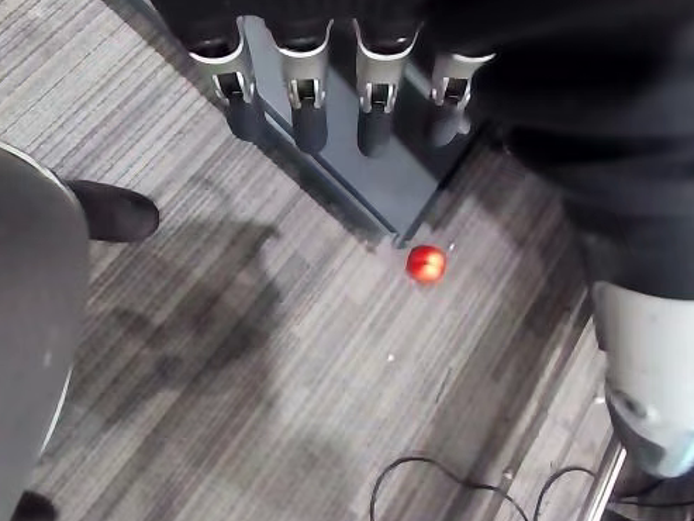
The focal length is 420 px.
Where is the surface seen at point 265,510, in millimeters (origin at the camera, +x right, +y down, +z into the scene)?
(-122, 376, 659)

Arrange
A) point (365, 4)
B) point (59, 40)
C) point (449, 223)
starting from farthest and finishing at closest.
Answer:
1. point (449, 223)
2. point (59, 40)
3. point (365, 4)

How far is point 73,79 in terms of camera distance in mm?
564

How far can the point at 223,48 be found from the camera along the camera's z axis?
4.27 inches

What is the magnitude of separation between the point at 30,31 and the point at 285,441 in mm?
662

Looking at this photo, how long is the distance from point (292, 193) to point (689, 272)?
622 millimetres

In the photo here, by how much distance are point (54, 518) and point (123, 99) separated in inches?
21.75

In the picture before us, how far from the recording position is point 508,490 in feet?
2.761

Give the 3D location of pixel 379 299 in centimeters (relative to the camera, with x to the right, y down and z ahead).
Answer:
(5.6, 6.5, 73.1)

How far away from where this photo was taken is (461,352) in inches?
31.35

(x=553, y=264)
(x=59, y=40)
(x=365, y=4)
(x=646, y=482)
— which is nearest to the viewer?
(x=365, y=4)

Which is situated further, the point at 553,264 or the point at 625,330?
the point at 553,264

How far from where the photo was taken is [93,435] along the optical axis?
575 millimetres

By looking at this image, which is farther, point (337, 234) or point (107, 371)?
point (337, 234)

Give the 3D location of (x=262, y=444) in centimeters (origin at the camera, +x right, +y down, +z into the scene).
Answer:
(-12.7, 27.7, 65.7)

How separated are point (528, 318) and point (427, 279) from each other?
0.291 m

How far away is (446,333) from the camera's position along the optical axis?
783 millimetres

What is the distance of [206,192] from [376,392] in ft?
1.395

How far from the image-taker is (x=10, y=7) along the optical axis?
53.9 cm

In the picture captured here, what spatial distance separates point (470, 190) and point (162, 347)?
59.1 cm

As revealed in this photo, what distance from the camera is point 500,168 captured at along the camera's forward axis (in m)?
0.834

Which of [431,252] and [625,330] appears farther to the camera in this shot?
[431,252]

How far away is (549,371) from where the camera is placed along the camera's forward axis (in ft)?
2.902
